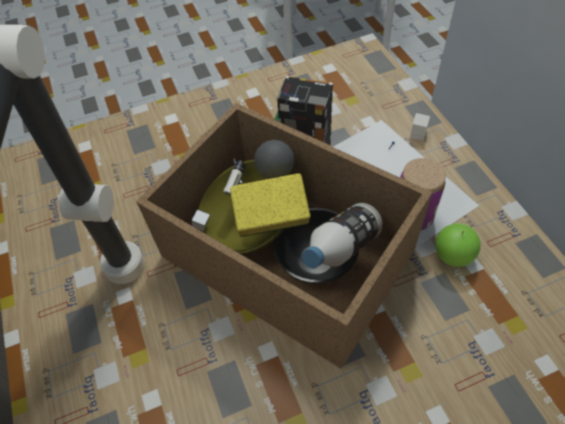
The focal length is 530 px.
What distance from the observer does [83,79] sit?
2.195 meters

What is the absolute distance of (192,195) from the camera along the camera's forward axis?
93.7 cm

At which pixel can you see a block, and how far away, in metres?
(200, 220), 0.904 metres

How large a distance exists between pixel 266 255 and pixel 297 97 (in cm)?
28.7

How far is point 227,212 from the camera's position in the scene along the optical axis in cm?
96.7

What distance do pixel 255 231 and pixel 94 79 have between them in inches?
65.13

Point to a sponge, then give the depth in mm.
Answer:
[269,205], 820 mm

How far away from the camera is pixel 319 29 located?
2.314 m

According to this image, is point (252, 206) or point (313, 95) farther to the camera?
point (313, 95)

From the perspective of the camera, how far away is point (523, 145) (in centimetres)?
129.8

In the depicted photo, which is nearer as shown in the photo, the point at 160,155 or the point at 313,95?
the point at 313,95

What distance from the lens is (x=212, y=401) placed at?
2.652 feet

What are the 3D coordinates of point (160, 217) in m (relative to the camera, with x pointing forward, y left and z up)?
(0.813, 0.189, -0.009)

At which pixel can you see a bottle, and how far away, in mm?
(342, 236), 770 mm

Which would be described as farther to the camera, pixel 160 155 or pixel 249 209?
pixel 160 155

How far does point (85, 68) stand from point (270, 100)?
137.4 centimetres

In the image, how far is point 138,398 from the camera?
816mm

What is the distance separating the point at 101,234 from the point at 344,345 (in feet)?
1.351

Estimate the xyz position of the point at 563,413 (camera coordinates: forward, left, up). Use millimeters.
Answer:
(773, -413, -296)

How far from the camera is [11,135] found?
6.646ft
